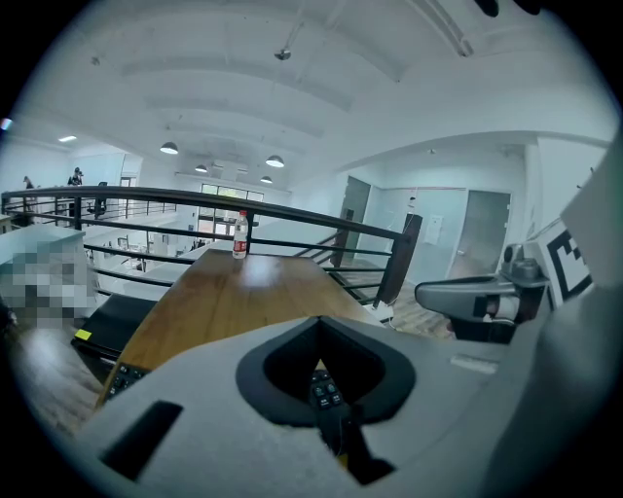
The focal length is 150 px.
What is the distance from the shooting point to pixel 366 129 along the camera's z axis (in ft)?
6.968

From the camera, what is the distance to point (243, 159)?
519.8 centimetres

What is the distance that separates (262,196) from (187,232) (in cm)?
650.4

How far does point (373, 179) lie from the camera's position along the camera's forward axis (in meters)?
3.962

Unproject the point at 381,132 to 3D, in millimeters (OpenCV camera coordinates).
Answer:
(1028, -1784, 1830)

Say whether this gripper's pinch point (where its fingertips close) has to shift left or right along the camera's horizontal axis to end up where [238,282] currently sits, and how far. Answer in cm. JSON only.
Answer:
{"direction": "left", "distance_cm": 26.4}

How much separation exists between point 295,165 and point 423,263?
223.71 inches

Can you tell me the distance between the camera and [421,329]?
142.9cm

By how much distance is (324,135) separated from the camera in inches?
142.74

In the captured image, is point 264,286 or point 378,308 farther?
point 378,308

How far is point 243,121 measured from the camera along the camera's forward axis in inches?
125.90

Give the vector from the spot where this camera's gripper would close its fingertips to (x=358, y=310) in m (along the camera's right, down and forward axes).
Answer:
(0.131, 0.151, 0.327)

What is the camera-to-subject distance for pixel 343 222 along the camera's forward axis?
1055 mm

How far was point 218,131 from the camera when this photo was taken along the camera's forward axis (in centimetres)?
351.8

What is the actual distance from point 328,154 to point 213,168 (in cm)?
505.8

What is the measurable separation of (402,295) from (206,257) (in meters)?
2.906

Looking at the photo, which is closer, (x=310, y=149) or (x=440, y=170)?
(x=440, y=170)

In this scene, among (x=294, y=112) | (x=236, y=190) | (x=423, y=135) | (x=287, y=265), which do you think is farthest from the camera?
(x=236, y=190)

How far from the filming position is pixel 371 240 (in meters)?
4.141

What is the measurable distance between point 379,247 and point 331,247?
3.196 meters

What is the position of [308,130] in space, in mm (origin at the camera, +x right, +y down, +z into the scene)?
(-202, -3392, 3616)

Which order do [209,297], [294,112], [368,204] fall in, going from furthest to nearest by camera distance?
[368,204], [294,112], [209,297]

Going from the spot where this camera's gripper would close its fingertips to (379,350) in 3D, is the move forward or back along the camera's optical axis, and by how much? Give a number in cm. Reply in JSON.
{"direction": "back", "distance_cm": 5.2}

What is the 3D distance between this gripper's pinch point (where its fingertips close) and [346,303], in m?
0.393

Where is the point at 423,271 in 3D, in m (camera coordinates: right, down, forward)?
(2.513, 0.576, 2.917)

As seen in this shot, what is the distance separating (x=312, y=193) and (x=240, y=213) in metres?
4.132

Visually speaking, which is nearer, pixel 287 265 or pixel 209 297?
pixel 209 297
